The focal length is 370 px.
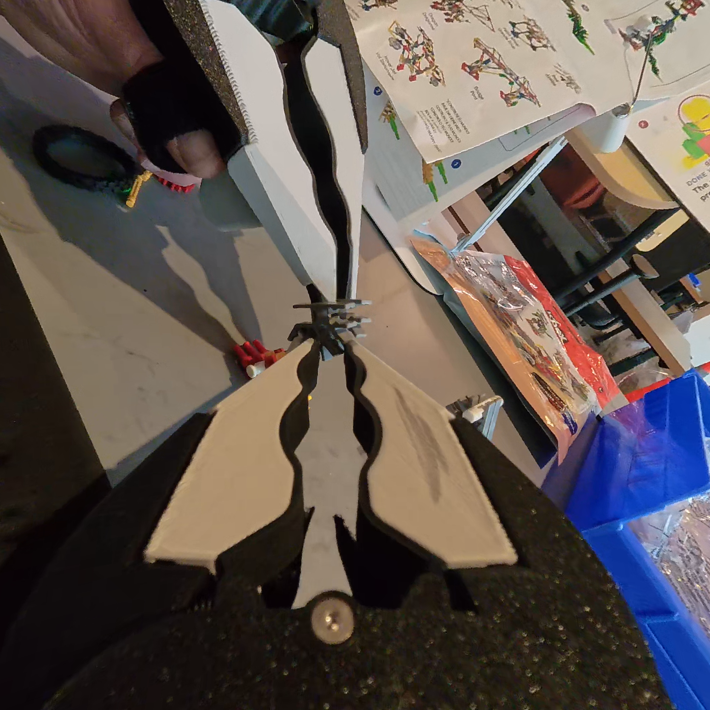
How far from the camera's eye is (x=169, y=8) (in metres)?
0.109

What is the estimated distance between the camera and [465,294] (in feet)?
1.215

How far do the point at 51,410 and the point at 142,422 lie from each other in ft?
0.119

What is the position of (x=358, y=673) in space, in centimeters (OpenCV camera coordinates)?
(0.0, 4.0, 4.3)

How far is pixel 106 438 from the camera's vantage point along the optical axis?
0.444ft

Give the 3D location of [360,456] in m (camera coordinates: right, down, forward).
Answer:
(0.002, 0.059, 0.208)

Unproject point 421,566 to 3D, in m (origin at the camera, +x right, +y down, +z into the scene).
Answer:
(0.012, 0.038, 0.064)

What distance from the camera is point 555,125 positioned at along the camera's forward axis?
275 millimetres

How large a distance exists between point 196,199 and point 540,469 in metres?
0.339

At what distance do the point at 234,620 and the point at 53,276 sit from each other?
0.569 ft

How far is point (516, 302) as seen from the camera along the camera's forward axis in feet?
1.617

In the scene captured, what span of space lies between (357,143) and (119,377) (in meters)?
0.141

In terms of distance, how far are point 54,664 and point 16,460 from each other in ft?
0.265

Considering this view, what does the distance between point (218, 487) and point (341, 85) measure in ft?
0.533

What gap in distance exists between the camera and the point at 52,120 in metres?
0.202

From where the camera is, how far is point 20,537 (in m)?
0.092

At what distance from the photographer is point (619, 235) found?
1.749 m

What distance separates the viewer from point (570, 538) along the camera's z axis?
6.7 cm
